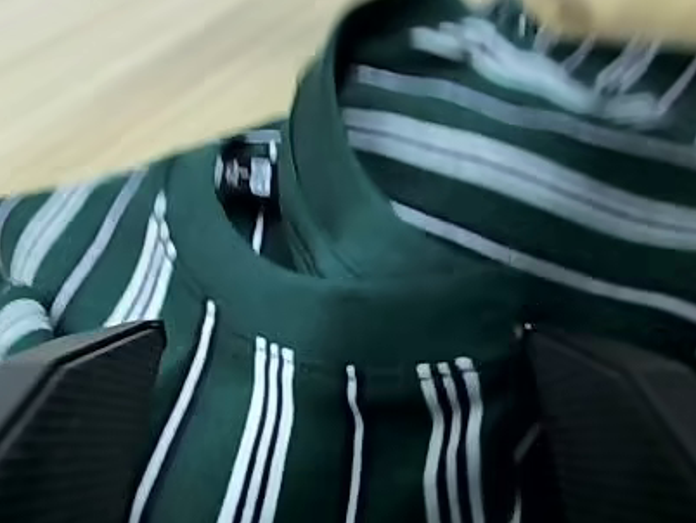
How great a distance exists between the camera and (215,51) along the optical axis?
0.962 ft

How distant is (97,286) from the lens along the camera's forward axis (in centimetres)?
16.0

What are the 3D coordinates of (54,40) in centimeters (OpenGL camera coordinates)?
(-19.9, 15.0, -35.4)

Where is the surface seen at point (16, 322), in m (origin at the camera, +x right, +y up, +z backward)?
(-0.099, -0.018, -0.152)

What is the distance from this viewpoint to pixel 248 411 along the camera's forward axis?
121mm

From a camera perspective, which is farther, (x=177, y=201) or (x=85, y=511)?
(x=177, y=201)

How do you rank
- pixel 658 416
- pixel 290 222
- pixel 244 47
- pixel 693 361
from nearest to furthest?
pixel 658 416 → pixel 693 361 → pixel 290 222 → pixel 244 47

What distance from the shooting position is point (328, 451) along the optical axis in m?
0.112

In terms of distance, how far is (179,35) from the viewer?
0.317 meters

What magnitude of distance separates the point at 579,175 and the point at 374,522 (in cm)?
9.3

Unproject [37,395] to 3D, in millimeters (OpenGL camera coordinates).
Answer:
(-38, -17, -63)

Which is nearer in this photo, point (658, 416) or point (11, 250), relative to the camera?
point (658, 416)

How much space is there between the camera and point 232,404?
12.3 centimetres

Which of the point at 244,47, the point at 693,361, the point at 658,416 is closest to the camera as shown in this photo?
the point at 658,416

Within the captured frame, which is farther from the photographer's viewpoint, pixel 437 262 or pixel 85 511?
pixel 437 262

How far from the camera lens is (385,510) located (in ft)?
0.335

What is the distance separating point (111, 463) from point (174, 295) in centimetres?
7.9

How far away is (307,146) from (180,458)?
91 mm

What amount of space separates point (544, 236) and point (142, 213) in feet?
0.409

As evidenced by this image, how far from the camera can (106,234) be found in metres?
0.171

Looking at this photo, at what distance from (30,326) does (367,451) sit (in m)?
0.109

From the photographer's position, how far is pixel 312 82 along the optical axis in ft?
0.534
